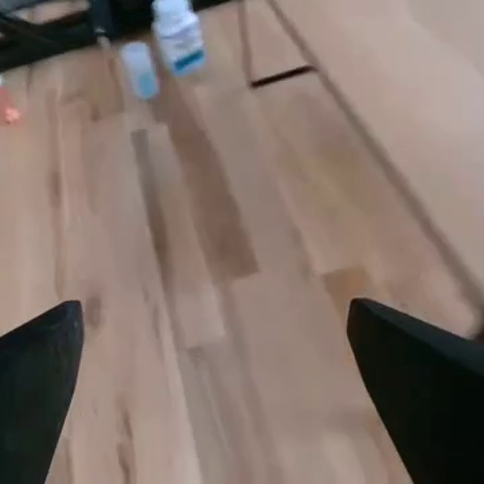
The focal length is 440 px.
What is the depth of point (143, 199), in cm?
44.6
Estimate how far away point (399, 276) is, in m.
0.345
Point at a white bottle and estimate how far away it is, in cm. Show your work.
Pixel: (176, 28)
Edges: (157, 39), (201, 32)
Size in pixels = √((201 − 157)² + (39 − 32)²) = 45 px
Real size ≈ 5.4 cm
Distance from the camera = focal length × real size / size in pixels = 440 × 5.4 / 45 = 52.8 cm
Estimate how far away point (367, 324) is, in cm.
9.6
